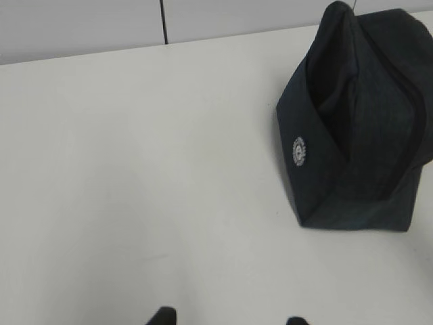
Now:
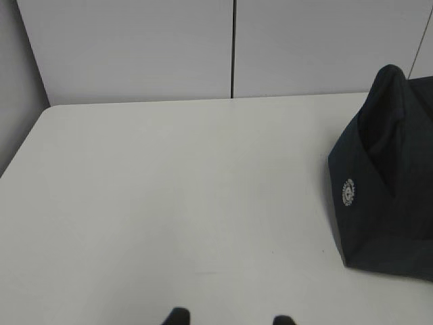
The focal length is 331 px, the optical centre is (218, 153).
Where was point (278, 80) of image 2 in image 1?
[216, 17]
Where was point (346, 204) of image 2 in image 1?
[297, 163]
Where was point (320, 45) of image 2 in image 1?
out of view
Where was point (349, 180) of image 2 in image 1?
[299, 138]
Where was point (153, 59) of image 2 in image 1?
[62, 8]
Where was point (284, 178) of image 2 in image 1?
[232, 137]
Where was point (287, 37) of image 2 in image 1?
out of view
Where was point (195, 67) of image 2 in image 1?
[115, 12]
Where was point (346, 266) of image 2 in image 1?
[301, 225]
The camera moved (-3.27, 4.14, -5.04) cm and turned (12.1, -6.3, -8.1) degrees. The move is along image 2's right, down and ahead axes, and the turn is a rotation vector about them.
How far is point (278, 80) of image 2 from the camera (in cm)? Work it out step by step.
Match in image 1: (216, 17)
Lens distortion: small
With the camera's turn undone = (216, 17) rotated by (-12.1, 6.3, 8.1) degrees = (265, 96)
Parallax in y = 96 - 80 = 16 px
Pixels from centre = 96 - 153 = -57 px
Depth = (focal length × move down - pixels from centre × move ahead) / parallax = (331 × 4.14 - (-57) × (-5.04)) / 16 = (1370.34 - 287.28) / 16 = 1083.06 / 16 = 67.7 cm
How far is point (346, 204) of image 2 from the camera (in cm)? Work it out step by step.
Match in image 1: (297, 163)
Lens distortion: small
With the camera's turn undone = (297, 163) rotated by (-12.1, 6.3, 8.1) degrees = (333, 251)
Parallax in y = 251 - 204 = 47 px
Pixels from centre = 251 - 153 = 98 px
Depth = (focal length × move down - pixels from centre × move ahead) / parallax = (331 × 4.14 - 98 × (-5.04)) / 47 = (1370.34 - (-493.92)) / 47 = 1864.26 / 47 = 39.7 cm
